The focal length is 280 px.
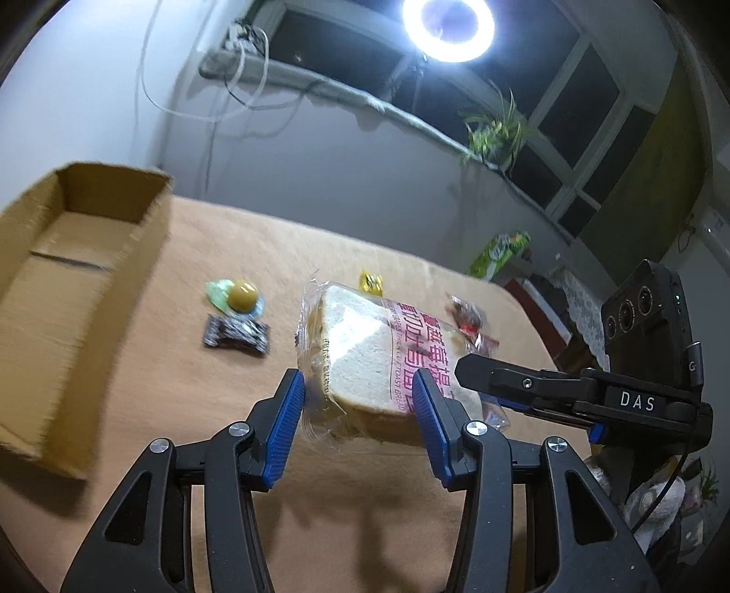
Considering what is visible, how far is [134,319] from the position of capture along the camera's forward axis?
161 mm

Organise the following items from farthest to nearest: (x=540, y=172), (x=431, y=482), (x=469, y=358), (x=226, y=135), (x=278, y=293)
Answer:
(x=540, y=172), (x=226, y=135), (x=278, y=293), (x=431, y=482), (x=469, y=358)

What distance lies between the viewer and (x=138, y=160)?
395 mm

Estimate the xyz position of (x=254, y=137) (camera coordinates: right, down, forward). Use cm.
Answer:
(-25.7, -40.9, 56.4)

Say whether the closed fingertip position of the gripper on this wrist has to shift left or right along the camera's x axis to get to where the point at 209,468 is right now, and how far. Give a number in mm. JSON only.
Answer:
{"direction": "left", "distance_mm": 38}

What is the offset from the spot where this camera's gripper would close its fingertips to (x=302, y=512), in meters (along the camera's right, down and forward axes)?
(-0.034, 0.091, 0.002)

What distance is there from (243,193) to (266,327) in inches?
23.44

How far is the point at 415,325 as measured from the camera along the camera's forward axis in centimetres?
14.9

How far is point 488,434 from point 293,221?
0.769 metres

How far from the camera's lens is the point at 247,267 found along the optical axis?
257 mm

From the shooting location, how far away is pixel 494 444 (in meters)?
0.066

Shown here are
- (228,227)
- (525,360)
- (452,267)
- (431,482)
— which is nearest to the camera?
(431,482)

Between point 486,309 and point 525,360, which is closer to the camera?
point 525,360

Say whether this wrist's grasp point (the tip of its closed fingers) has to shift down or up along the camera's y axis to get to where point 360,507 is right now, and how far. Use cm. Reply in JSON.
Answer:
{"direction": "down", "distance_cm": 9.8}

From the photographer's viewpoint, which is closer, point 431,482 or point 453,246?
point 431,482

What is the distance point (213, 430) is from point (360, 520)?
0.362ft

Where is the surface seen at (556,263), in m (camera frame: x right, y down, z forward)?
(0.926, -0.191, 1.074)

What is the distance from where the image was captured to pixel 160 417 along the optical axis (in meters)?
0.131

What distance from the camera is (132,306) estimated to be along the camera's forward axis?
6.44 inches

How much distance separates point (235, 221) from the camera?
294mm

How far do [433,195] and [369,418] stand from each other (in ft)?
2.625

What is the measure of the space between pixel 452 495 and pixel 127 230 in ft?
1.264

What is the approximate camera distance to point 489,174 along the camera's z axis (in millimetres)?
743

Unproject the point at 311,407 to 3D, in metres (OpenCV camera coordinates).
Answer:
(-0.019, 0.042, 0.107)

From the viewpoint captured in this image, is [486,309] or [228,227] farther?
[486,309]

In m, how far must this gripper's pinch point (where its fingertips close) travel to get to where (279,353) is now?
0.101

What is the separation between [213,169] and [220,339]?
61.9 cm
